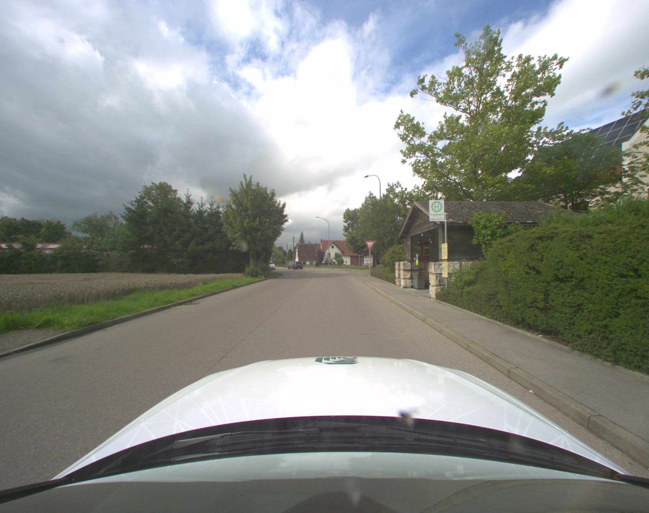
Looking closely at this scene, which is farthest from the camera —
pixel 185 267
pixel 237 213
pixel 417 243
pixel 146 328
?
pixel 185 267

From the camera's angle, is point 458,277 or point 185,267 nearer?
point 458,277

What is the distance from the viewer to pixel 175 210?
28.4 metres

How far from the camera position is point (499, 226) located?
26.0 ft

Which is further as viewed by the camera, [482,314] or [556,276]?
[482,314]

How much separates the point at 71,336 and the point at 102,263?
1046 inches

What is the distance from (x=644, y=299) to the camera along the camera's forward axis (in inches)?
105

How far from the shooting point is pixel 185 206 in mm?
28321

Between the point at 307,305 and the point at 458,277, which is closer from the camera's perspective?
the point at 458,277

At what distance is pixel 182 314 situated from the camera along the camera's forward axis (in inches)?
317

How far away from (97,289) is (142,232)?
21322mm

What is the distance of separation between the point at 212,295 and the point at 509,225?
12549mm

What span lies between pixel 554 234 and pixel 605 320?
1429 mm

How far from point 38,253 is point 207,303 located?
1181 inches

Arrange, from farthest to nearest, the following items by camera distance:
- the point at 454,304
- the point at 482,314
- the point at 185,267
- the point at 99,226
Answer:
the point at 99,226
the point at 185,267
the point at 454,304
the point at 482,314

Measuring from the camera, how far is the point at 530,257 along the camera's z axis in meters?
4.20

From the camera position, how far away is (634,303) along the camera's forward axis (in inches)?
109

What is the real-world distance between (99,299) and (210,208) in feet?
70.2

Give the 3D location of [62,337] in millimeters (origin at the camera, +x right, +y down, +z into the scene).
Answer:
(-5568, 1700, 5669)

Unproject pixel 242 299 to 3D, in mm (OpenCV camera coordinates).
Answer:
(-3462, 1816, 11053)

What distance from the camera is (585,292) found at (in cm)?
333

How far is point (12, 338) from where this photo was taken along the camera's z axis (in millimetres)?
5290

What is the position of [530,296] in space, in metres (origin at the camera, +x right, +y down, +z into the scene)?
(3.47, 0.66, 4.21)
